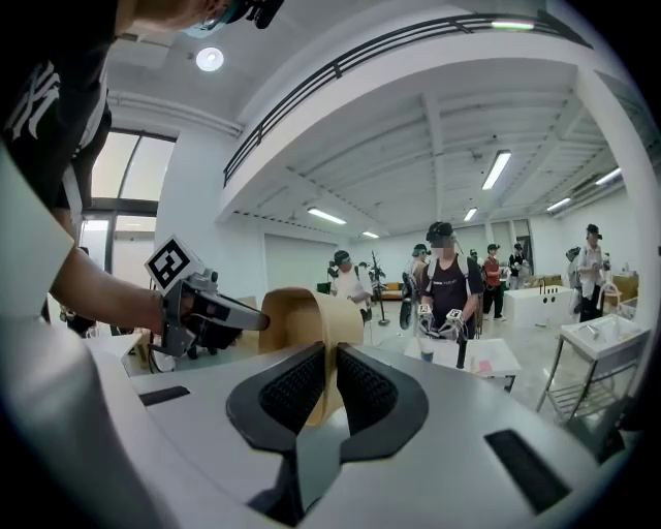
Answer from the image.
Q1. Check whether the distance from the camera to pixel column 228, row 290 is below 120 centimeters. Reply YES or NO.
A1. NO

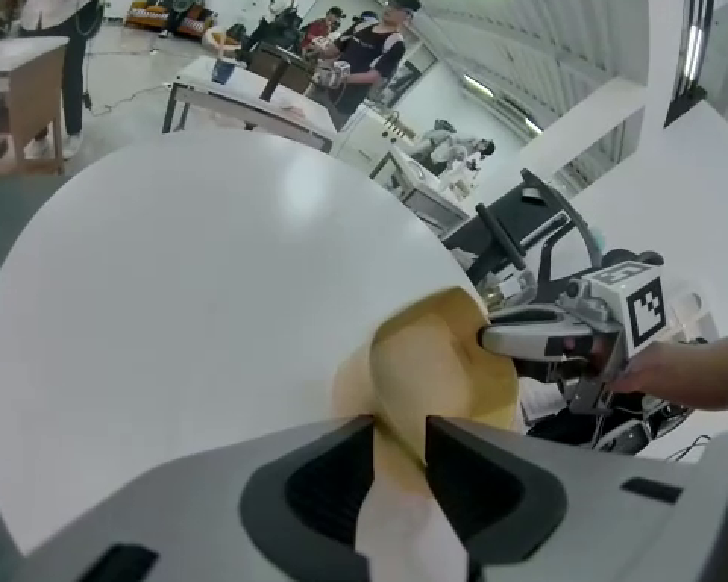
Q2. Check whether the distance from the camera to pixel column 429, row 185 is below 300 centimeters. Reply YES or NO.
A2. YES

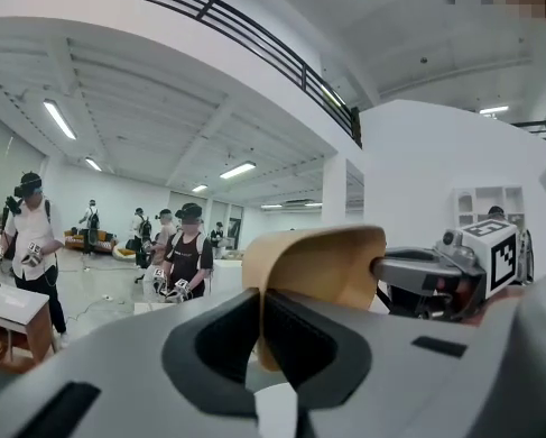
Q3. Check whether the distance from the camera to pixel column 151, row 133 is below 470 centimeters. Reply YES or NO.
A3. YES

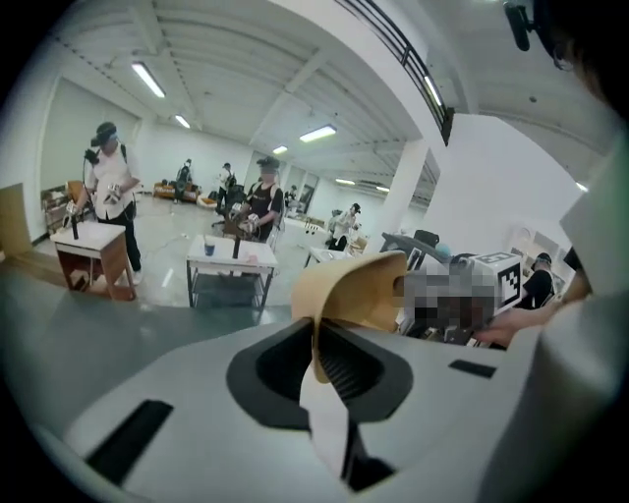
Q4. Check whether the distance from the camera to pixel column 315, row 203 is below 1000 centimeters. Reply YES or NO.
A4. YES

